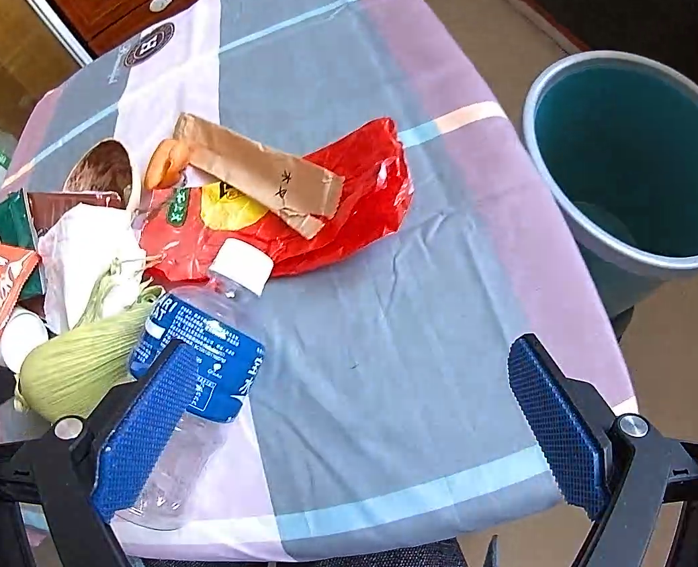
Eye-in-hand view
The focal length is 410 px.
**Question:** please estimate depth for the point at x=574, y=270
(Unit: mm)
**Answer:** 203 mm

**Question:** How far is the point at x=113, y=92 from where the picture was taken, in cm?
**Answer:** 40.5 cm

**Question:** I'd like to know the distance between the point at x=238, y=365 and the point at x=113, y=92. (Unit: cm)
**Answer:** 41.5 cm

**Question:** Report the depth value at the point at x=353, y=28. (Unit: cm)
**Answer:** 32.5 cm

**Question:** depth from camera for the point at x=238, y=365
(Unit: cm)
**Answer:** 19.2 cm

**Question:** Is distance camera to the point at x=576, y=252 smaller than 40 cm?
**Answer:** Yes

